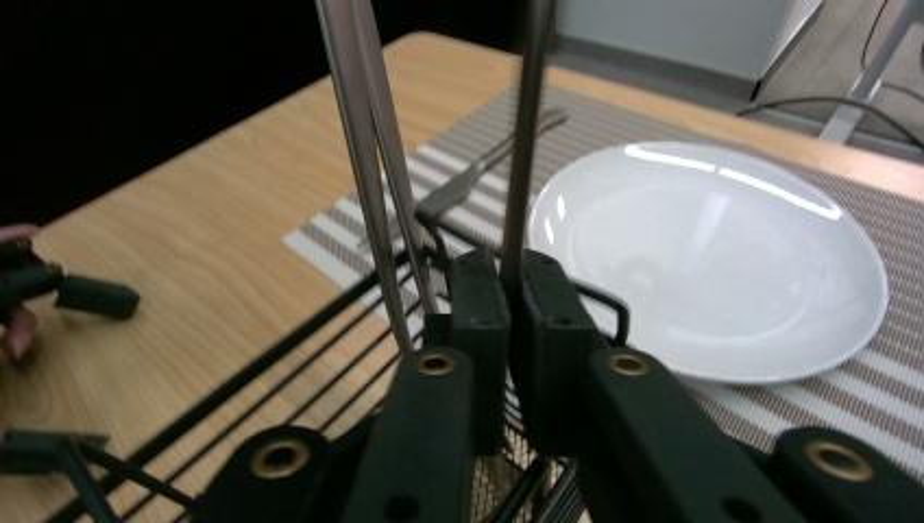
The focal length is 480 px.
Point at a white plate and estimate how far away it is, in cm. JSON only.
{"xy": [678, 223], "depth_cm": 31.9}
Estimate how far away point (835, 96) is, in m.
1.532
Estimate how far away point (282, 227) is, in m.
0.355
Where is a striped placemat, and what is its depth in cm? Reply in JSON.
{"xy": [861, 397], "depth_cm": 23.3}
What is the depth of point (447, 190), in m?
0.362
